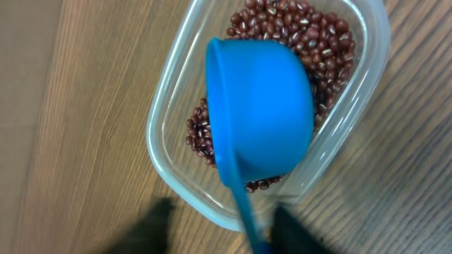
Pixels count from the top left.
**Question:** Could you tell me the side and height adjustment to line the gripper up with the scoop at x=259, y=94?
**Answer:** 1.8 cm right, 3.8 cm up

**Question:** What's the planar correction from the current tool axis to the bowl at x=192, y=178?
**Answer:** 3.5 cm left, 8.5 cm down

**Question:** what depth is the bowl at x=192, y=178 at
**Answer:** 24.9 cm

